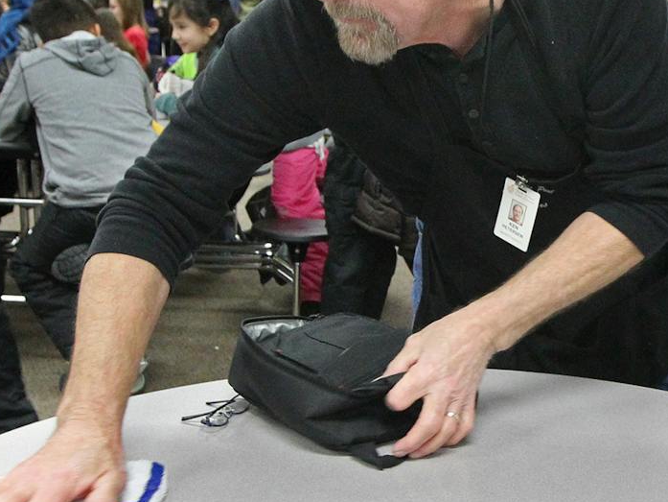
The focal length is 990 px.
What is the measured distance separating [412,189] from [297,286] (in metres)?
2.37

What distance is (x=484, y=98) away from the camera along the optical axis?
4.20ft

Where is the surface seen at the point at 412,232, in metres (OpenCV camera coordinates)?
(0.27, -0.06, 3.44)

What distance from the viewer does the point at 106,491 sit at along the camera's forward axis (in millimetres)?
947

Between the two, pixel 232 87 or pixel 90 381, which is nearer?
pixel 90 381

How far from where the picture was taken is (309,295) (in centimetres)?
402

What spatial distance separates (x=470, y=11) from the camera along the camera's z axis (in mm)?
1292

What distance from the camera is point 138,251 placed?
120cm

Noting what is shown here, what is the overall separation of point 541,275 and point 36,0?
2.79 meters

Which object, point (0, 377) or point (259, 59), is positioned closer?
point (259, 59)

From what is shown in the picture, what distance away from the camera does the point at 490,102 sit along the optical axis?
4.23 feet

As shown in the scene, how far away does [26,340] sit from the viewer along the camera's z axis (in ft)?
12.8

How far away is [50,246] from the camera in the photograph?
10.8 feet

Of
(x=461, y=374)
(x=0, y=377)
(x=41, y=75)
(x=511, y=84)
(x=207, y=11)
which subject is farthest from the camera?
(x=207, y=11)

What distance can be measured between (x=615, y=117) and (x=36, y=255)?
247 cm

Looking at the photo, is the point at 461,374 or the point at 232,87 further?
the point at 232,87

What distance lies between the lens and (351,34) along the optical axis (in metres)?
1.24

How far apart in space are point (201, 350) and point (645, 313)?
2519 millimetres

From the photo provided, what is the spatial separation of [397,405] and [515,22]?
0.53 metres

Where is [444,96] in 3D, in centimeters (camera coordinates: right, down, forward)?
(15, -21, 134)

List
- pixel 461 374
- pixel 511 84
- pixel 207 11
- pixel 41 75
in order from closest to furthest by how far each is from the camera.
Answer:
pixel 461 374, pixel 511 84, pixel 41 75, pixel 207 11

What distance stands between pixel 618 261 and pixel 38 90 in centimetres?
260

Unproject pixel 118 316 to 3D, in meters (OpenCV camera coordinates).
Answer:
(-0.25, 0.08, 1.16)
